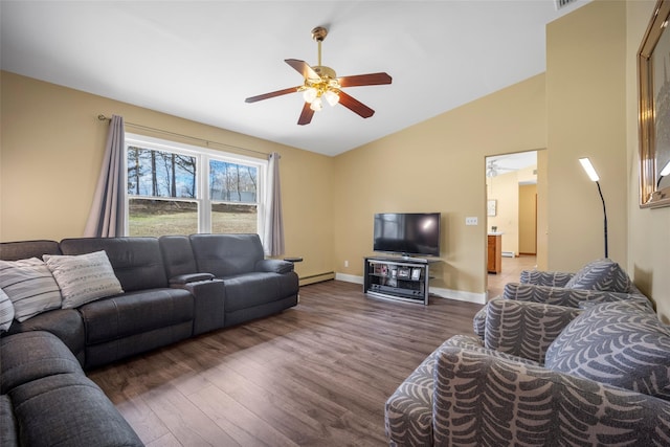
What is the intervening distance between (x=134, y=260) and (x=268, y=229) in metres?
1.90

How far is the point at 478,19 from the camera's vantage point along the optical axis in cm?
244

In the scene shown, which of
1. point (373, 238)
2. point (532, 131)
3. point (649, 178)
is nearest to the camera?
point (649, 178)

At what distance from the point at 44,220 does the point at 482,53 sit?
4.73 m

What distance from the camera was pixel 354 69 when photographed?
2.95 m

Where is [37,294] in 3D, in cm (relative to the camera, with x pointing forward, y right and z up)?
(190, -207, -49)

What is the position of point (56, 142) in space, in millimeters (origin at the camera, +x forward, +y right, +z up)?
(2678, -2737, 791)

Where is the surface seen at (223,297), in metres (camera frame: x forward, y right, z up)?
(2.84, -1.16, -0.77)

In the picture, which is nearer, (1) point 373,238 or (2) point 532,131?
(2) point 532,131

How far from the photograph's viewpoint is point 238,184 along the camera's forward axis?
4293mm

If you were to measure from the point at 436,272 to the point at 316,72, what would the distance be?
11.2 ft

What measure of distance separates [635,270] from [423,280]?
7.54 feet

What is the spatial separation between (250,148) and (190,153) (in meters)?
0.89

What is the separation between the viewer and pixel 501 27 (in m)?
2.58

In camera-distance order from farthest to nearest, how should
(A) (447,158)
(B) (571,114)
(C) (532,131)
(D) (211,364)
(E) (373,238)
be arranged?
1. (E) (373,238)
2. (A) (447,158)
3. (C) (532,131)
4. (B) (571,114)
5. (D) (211,364)

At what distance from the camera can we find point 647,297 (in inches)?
62.5

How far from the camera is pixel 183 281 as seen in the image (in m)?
2.73

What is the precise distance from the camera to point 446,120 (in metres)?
4.19

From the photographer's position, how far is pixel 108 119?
2.97 m

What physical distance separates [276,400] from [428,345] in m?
1.48

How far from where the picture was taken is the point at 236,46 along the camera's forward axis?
2.45 meters

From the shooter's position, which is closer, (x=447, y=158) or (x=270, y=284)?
(x=270, y=284)

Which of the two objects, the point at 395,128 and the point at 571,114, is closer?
the point at 571,114
